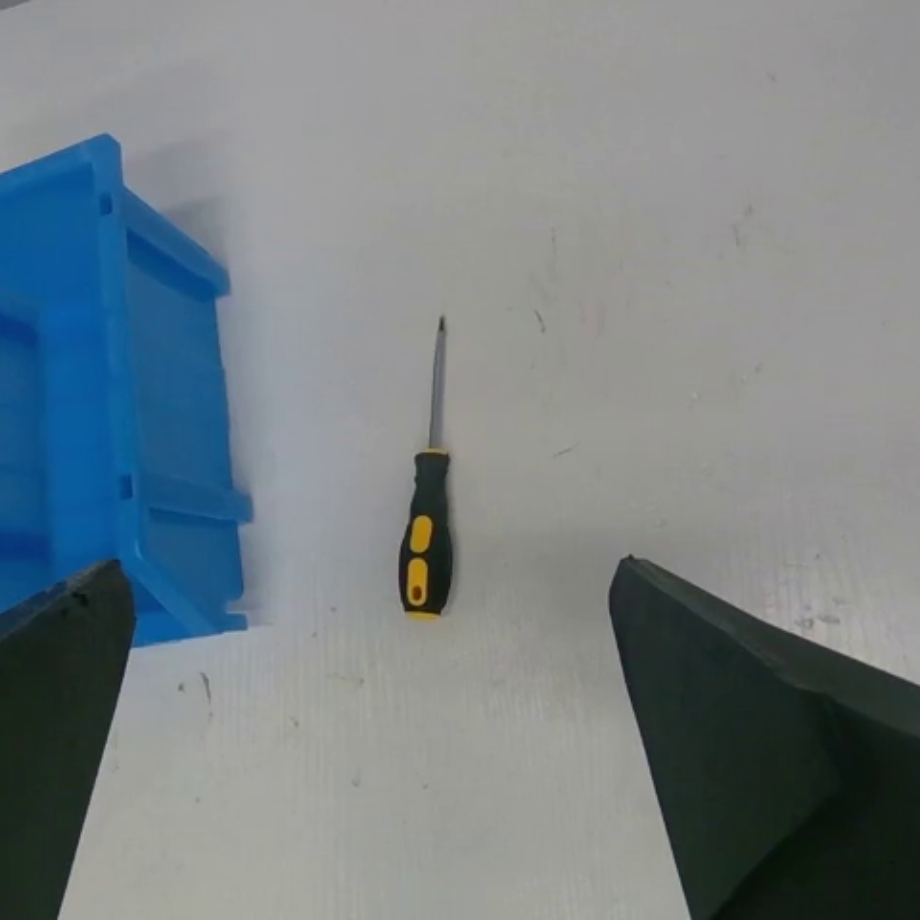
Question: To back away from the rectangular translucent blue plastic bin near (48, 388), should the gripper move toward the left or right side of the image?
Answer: right

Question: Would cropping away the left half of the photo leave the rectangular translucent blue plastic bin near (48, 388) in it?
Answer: no

